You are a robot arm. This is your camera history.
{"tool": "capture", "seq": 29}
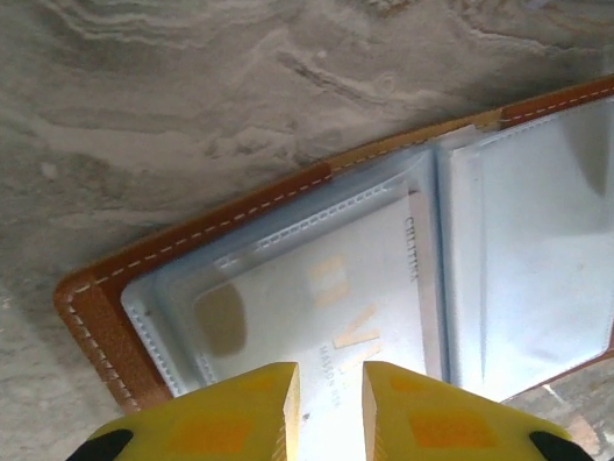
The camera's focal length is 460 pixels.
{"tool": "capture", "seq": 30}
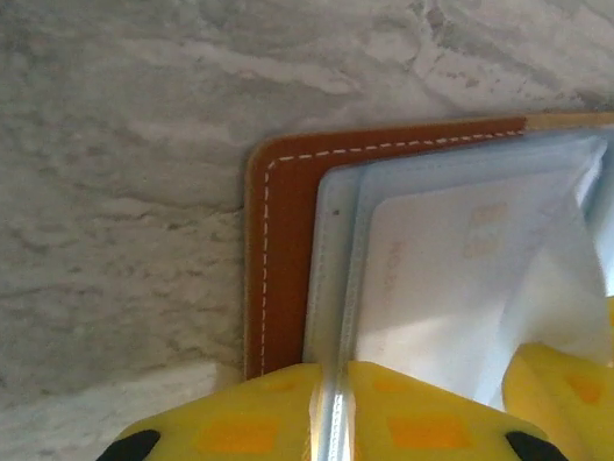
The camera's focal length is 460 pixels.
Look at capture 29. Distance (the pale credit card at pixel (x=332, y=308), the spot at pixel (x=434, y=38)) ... 6 cm
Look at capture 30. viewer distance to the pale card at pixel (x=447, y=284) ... 10 cm
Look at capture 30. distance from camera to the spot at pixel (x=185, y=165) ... 6 cm
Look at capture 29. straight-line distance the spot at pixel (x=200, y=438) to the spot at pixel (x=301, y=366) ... 4 cm
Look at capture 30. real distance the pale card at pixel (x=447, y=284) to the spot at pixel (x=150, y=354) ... 6 cm
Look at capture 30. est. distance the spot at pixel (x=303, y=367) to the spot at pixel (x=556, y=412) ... 4 cm
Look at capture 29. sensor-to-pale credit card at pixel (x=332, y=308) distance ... 11 cm
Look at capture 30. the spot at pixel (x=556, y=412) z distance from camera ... 7 cm
